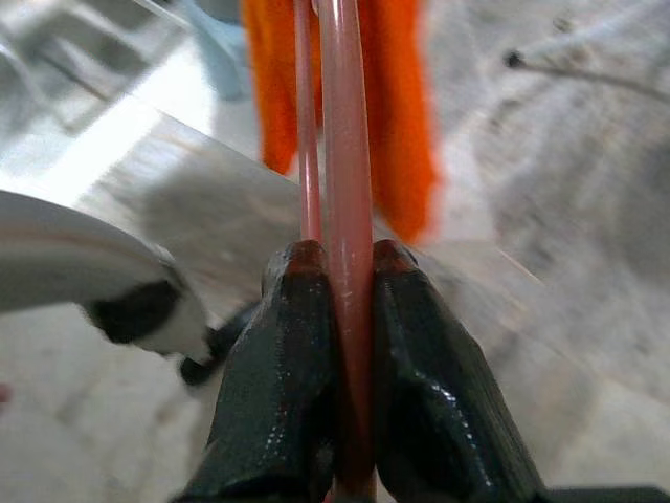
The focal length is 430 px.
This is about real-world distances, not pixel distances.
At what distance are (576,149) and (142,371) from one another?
915 millimetres

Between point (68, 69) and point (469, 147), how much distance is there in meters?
1.018

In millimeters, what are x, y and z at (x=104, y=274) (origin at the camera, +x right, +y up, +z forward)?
(-196, -23, 361)

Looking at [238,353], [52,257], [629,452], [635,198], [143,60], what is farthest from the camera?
[143,60]

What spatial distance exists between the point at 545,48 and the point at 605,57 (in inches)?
5.55

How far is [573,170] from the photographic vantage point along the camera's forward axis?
0.809m

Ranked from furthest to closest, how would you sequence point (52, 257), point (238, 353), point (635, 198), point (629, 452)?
point (635, 198) > point (629, 452) > point (52, 257) > point (238, 353)

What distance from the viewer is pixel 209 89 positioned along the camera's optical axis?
3.255 feet

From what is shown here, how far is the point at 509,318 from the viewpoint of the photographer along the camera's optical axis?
711mm

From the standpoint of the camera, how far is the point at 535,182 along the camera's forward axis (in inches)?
31.70

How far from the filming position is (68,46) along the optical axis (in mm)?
1131

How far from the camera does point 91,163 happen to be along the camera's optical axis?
95.8 centimetres

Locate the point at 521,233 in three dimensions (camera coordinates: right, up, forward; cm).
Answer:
(33.8, 2.5, 76.7)

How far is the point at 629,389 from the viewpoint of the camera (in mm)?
650

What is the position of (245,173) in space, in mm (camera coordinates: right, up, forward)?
(-185, 153, 890)

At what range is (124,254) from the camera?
38.1 cm

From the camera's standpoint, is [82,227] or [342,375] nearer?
[342,375]

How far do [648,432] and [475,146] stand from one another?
552 mm

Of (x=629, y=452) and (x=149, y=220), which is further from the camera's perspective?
(x=149, y=220)

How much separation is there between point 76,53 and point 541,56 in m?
1.136

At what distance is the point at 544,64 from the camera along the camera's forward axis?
897 mm

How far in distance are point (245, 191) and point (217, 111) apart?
0.226 metres

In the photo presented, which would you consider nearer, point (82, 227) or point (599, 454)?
point (82, 227)
